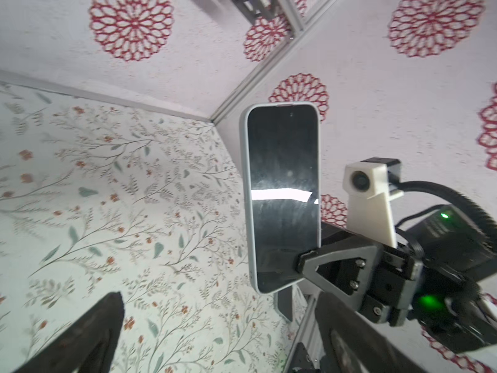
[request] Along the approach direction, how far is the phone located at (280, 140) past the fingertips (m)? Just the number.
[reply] 0.101
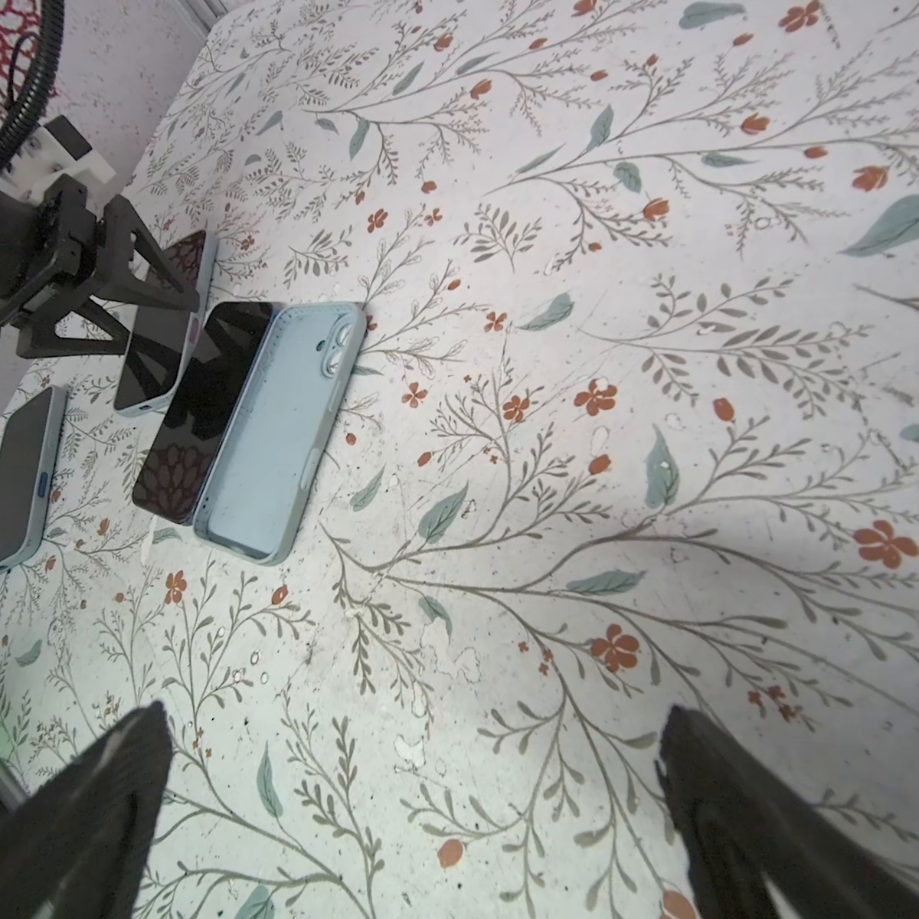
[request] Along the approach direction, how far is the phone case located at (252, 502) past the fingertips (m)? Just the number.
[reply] 0.191
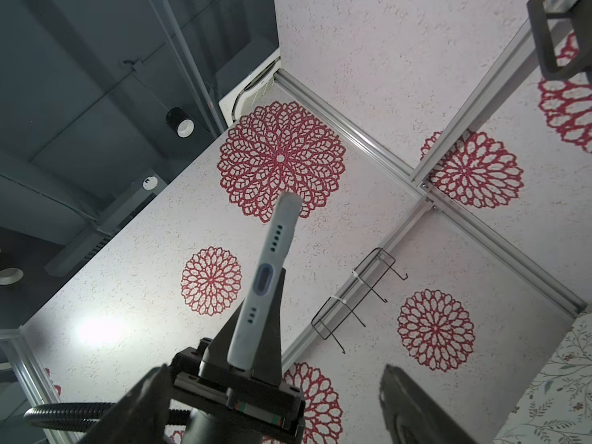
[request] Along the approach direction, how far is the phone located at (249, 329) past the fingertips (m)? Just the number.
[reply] 0.016
